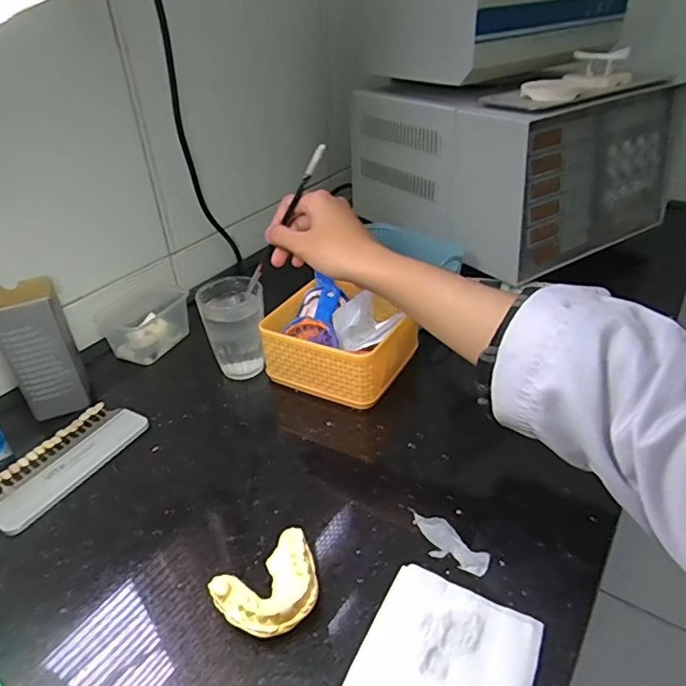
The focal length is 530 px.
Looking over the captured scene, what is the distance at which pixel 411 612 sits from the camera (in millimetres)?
339

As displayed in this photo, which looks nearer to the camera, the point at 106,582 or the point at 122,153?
the point at 106,582

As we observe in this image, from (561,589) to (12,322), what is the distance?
0.507 meters

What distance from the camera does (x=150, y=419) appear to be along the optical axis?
20.05 inches

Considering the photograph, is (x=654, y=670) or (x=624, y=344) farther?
(x=654, y=670)

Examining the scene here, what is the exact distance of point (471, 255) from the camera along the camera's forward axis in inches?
28.81

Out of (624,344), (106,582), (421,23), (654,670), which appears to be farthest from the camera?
(421,23)

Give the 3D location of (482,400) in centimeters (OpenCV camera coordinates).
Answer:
(10.5, 4.4, 40.2)

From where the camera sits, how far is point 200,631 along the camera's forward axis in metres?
0.331

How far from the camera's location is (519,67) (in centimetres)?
79.7

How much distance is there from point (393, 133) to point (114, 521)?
62.2cm

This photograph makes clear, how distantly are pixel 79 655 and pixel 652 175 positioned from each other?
2.869ft

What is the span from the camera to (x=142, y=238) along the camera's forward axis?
2.390 feet

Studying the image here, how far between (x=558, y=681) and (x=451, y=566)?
8.8cm

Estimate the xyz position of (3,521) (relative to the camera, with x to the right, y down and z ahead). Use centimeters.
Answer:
(-27.0, 14.2, 40.6)

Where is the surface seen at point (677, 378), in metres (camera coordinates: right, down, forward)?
(0.191, 0.021, 0.309)

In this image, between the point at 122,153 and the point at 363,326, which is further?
the point at 122,153

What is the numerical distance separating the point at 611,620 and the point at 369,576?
0.291 meters

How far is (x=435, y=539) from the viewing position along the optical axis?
1.256ft

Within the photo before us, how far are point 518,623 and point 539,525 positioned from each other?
82 mm

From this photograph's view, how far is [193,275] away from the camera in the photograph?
0.785 metres

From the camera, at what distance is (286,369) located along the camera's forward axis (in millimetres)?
532

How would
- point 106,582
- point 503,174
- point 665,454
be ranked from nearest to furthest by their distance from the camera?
1. point 665,454
2. point 106,582
3. point 503,174
